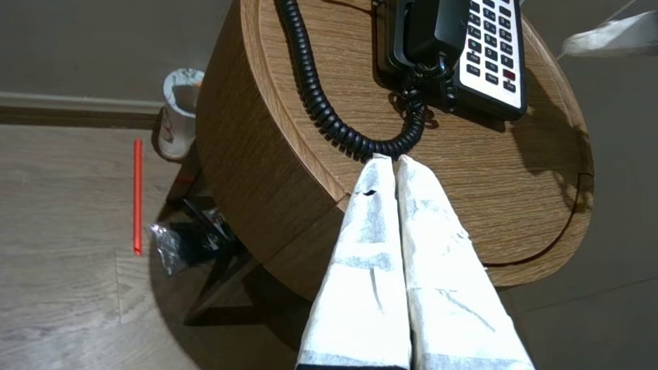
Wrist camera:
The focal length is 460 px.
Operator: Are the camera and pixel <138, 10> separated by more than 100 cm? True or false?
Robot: False
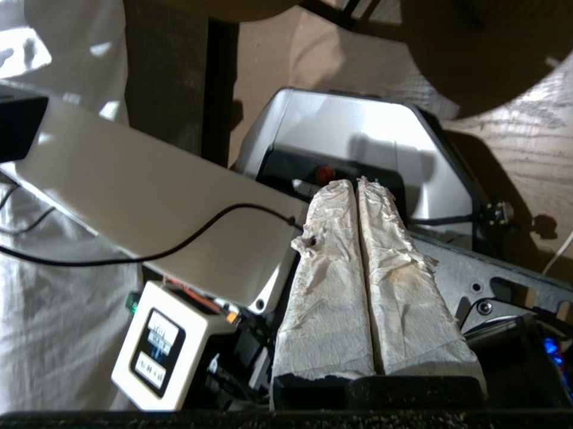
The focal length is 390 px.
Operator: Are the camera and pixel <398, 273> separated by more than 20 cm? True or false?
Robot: False
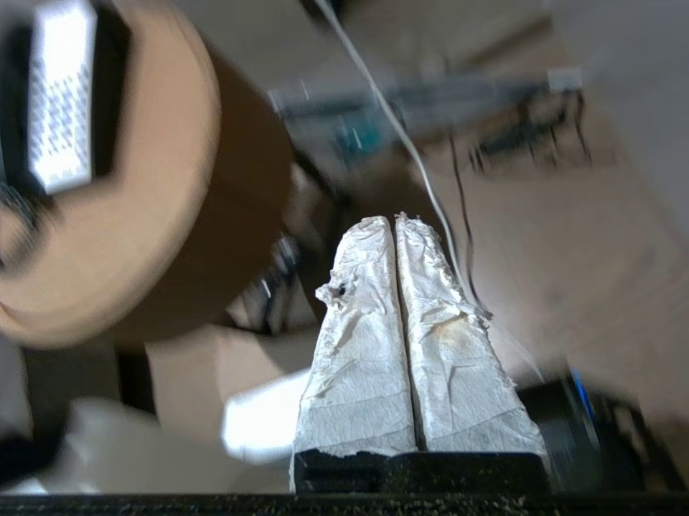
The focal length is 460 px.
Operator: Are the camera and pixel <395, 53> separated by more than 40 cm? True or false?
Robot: True
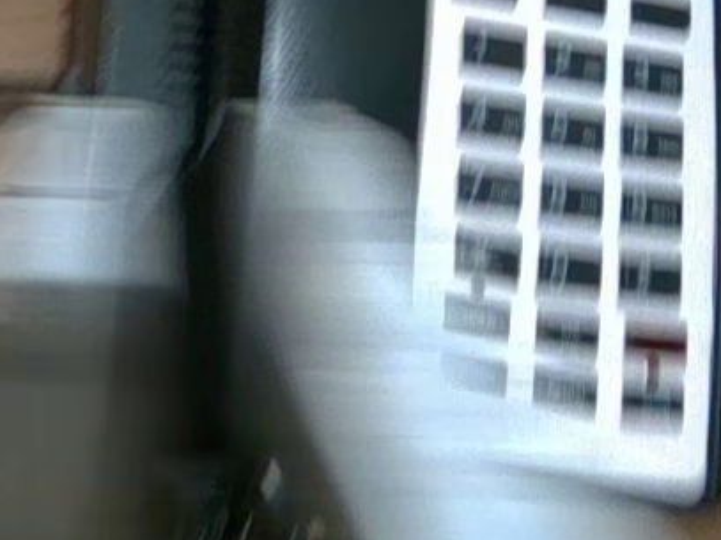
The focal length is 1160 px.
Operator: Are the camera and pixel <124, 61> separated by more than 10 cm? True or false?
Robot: True
